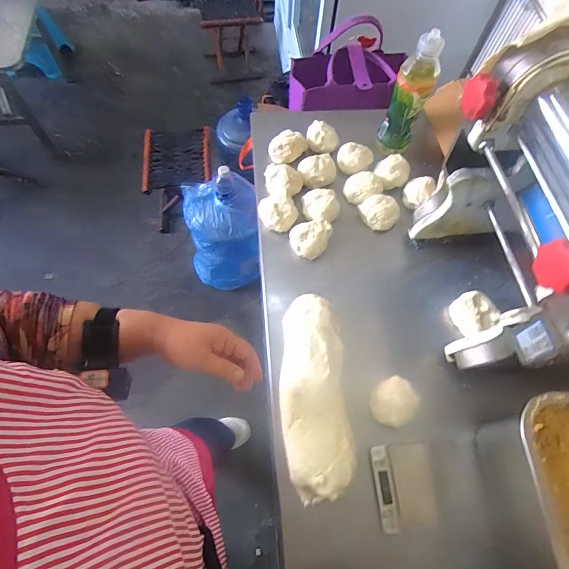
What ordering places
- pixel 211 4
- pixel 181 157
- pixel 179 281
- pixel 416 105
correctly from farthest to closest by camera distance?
pixel 211 4, pixel 179 281, pixel 181 157, pixel 416 105

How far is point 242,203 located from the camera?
3.871 ft

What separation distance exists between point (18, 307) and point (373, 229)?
0.56 metres

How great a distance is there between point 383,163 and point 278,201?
0.23 m

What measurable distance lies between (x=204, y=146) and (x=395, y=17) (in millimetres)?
782

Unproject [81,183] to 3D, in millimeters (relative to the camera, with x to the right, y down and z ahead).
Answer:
(-936, -468, 1659)

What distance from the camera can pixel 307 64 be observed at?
928 mm

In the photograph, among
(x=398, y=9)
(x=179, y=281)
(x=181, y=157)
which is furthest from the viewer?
(x=179, y=281)

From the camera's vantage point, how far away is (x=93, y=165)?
5.679 feet

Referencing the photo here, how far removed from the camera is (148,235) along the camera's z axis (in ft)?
5.19

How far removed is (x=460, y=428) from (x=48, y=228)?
1.76 m

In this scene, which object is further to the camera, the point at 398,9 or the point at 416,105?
the point at 398,9

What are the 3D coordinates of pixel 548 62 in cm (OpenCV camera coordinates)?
(25.9, -21.8, 35.2)

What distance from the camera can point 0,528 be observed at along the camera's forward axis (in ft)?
0.60

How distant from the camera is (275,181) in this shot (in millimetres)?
686

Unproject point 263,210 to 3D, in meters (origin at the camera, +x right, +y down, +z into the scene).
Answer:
(-0.039, -0.139, 0.673)

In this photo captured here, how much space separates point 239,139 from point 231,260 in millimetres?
491

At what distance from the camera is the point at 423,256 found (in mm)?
668

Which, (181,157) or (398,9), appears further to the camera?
(181,157)

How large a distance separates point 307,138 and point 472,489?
2.320 ft

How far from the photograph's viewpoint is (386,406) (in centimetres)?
52.2

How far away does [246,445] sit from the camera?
122.0cm

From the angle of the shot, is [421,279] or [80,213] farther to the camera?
[80,213]
